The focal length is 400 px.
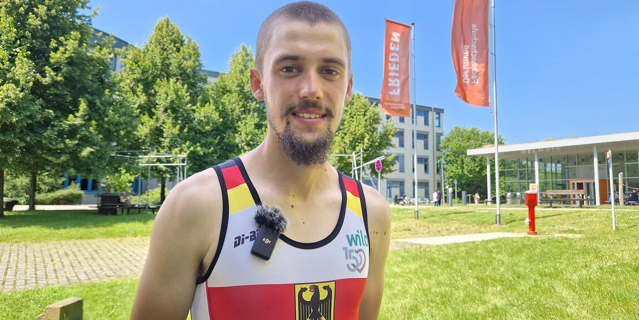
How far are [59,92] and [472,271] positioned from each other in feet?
63.2

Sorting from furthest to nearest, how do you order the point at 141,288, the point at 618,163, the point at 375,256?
the point at 618,163 → the point at 375,256 → the point at 141,288

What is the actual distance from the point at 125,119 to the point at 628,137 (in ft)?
97.4

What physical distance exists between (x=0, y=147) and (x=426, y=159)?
2291 inches

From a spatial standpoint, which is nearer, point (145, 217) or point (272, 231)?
point (272, 231)

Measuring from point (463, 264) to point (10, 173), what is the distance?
2303 centimetres

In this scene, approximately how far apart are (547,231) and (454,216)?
707 cm

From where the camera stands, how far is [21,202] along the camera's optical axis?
33.6 m

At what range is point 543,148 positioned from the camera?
102 ft

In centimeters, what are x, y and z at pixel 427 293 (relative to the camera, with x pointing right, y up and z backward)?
(165, -205, -621)

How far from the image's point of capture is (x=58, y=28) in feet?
64.8

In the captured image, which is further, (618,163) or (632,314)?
(618,163)

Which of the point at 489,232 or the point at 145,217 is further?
the point at 145,217

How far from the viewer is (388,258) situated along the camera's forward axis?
9068 millimetres

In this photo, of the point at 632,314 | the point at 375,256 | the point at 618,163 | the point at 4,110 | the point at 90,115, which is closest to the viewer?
the point at 375,256

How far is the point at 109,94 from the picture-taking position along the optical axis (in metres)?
21.1

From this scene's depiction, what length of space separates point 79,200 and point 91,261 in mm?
32631

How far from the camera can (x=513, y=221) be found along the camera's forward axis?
16170 millimetres

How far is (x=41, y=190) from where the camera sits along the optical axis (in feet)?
116

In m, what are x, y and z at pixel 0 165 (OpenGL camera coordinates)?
(-14.08, -0.24, -17.87)

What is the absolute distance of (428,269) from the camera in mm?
7796

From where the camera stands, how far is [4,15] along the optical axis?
18.3 meters

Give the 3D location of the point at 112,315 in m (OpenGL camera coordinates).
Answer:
(-2.94, -2.20, -5.76)
